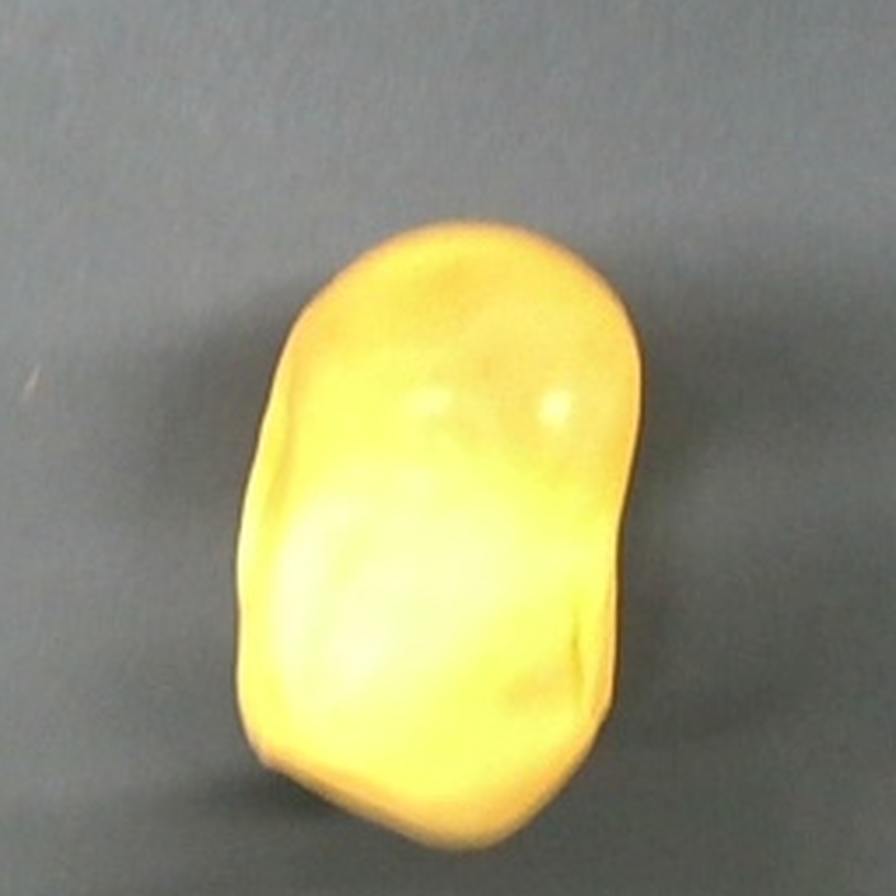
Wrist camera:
From the image, estimate how long the potato really is.
=> 8.9cm
Check whether the width of the potato is under 10cm. Yes or no?
=> yes
